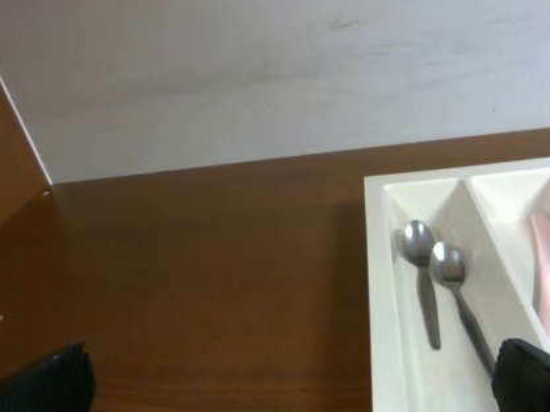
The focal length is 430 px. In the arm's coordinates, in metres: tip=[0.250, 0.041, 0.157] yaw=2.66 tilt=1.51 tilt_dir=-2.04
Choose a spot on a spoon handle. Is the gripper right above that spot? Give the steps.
Spoon handle: at (466, 315)
Where the gripper would land: below the picture
Gap right in the picture ~ 0.099 m
Gap up in the picture ~ 0.170 m
Picture right, in the arm's axes = (cos(yaw), sin(yaw)) = (cos(2.66), sin(2.66)) = (-0.886, 0.463)
Picture up, in the arm's axes = (-sin(yaw), cos(yaw)) = (-0.463, -0.886)
Move = gap right * picture right + gap up * picture up = 0.099 * (-0.886, 0.463) + 0.170 * (-0.463, -0.886) = (-0.166, -0.105) m
Goal = tip + move = (0.250, 0.041) + (-0.166, -0.105) = (0.084, -0.064) m
Length of the move = sqrt((-0.166)**2 + (-0.105)**2) = 0.196 m
Lined up (within 0.02 m)? 0.196 >= 0.02, so no
